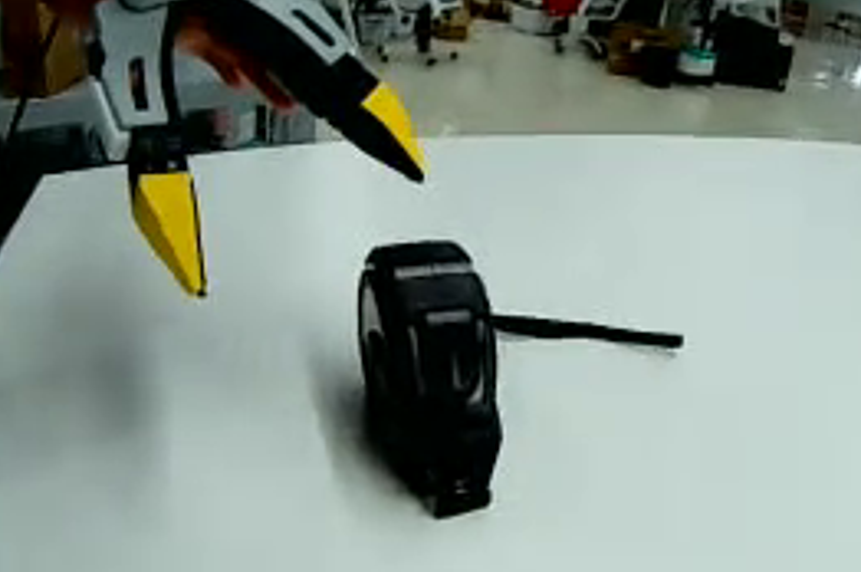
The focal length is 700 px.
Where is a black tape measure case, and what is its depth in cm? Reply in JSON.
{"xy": [428, 343], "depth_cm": 25.6}
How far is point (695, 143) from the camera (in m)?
0.782
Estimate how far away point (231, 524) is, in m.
0.253
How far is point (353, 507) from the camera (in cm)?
26.9
